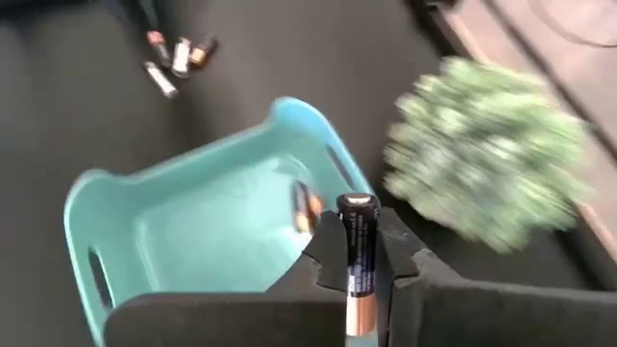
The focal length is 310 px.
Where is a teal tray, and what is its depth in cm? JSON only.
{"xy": [180, 226], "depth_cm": 30.2}
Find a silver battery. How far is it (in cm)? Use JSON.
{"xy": [168, 90], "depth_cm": 35.7}
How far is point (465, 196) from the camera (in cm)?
25.0
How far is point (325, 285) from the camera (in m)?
0.060
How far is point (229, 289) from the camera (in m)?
0.285
